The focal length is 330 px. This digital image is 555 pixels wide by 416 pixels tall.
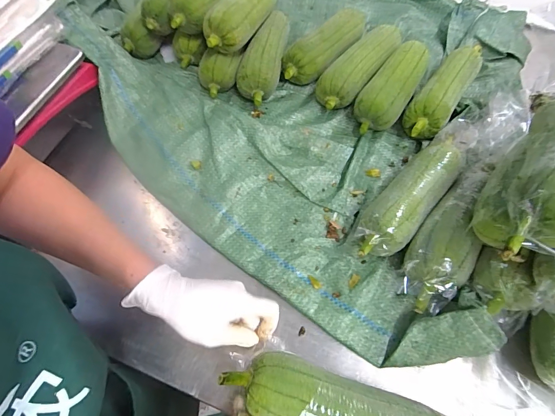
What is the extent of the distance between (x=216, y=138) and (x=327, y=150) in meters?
0.168

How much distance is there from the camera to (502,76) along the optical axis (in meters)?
0.561

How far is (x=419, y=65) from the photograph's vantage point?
512 mm

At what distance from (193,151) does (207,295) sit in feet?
0.808

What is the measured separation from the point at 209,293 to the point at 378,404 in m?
0.187

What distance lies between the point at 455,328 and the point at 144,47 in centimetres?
62.7

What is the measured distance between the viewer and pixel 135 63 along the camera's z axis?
1.888ft

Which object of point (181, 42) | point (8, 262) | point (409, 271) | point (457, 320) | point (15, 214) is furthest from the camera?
point (181, 42)

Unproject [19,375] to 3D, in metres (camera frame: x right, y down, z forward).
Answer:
(-0.161, 0.104, 0.208)

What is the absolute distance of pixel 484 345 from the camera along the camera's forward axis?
0.322 meters

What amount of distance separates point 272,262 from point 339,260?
0.278 ft

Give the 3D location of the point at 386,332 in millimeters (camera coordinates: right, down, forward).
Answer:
(124, 142, 380)

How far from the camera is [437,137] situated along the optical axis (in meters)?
0.464

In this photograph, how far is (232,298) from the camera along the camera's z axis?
34.5cm

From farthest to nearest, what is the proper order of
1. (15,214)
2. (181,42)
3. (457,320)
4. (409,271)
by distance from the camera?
(181,42), (409,271), (457,320), (15,214)

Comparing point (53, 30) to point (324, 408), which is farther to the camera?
point (53, 30)

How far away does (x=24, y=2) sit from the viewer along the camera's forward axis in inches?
16.60

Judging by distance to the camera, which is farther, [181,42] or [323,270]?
[181,42]

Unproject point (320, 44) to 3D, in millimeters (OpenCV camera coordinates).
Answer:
(69, -266, 544)

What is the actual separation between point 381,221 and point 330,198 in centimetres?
10.0

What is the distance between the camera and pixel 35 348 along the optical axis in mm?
216

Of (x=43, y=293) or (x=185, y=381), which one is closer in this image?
(x=43, y=293)

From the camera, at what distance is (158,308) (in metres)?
0.325
